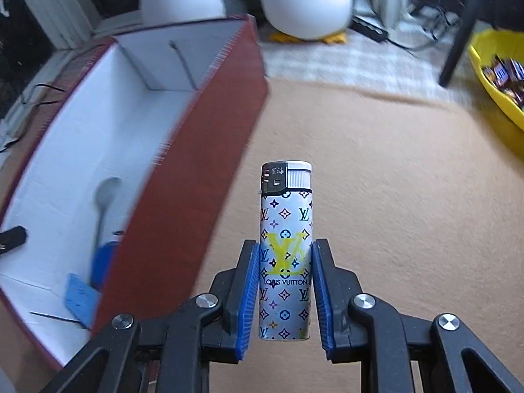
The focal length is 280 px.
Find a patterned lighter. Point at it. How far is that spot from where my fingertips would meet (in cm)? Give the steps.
Where the fingertips would meet: pixel (287, 253), depth ≈ 12.9 cm
Patterned lighter: pixel (284, 261), depth ≈ 11.3 cm
Forward = object depth - fingertip depth = 11.3 - 12.9 = -1.6 cm
Right of the fingertips ≈ -0.1 cm
Down from the fingertips ≈ -0.1 cm
Straight-line distance = √(forward² + right² + down²) = √((-1.6)² + (-0.1)² + (-0.1)²) = 1.6 cm
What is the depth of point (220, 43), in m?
0.25
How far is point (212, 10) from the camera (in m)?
0.32
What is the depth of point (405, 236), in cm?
21.1
